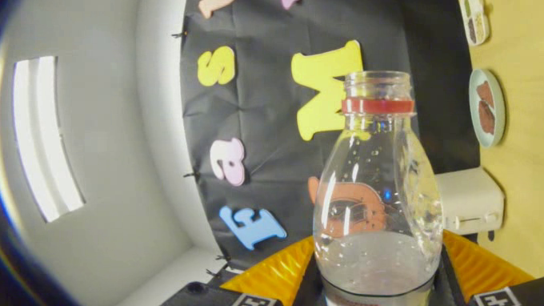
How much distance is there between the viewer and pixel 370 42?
29.70 inches

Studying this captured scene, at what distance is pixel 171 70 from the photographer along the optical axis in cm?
144.2

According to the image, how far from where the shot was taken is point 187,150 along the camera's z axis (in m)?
1.49

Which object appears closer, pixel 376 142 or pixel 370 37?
pixel 376 142

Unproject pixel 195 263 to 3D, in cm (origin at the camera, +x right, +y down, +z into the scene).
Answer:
(-56.3, 78.9, 151.7)

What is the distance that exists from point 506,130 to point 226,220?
1.36 metres

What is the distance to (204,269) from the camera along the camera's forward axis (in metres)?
1.44

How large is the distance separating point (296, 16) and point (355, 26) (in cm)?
25.9

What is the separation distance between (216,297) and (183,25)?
1.57 meters

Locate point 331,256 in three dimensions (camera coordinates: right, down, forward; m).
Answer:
(0.021, 0.050, 0.101)

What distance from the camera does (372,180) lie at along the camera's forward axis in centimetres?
9.1

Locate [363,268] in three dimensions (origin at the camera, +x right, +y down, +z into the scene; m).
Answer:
(0.032, 0.054, 0.092)

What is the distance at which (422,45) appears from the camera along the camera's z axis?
25.68 inches

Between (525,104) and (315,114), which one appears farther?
(315,114)

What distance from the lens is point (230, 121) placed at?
120.6 centimetres

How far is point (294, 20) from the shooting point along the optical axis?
2.977 ft

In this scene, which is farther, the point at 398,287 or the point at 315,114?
the point at 315,114

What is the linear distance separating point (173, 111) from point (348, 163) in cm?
156.1

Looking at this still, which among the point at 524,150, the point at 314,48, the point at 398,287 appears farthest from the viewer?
the point at 314,48

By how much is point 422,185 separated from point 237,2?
1.27 meters

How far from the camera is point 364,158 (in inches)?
3.64

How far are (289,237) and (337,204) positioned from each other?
1.17m

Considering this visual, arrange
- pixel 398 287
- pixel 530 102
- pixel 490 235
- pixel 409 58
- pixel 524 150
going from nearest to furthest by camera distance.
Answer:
pixel 398 287 < pixel 530 102 < pixel 524 150 < pixel 490 235 < pixel 409 58
